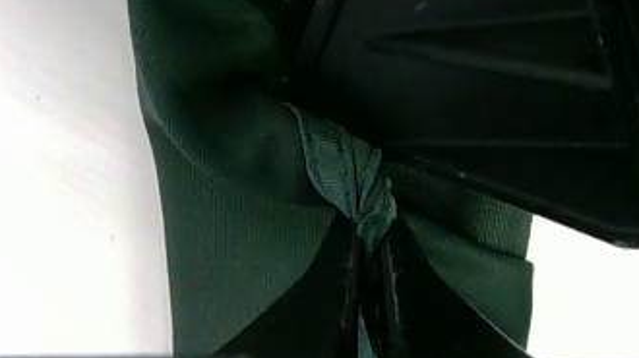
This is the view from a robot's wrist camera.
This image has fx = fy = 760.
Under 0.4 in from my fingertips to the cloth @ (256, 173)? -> No
